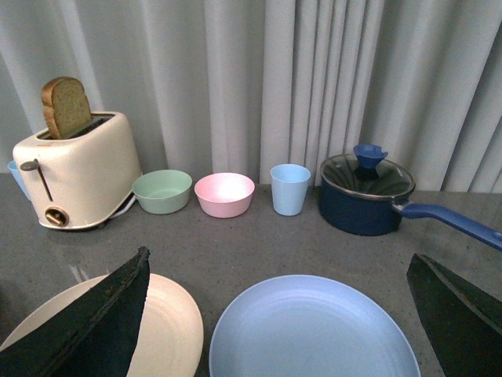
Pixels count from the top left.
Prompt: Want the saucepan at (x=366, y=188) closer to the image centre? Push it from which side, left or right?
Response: right

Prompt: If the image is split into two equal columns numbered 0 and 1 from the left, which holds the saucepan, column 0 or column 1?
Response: column 1

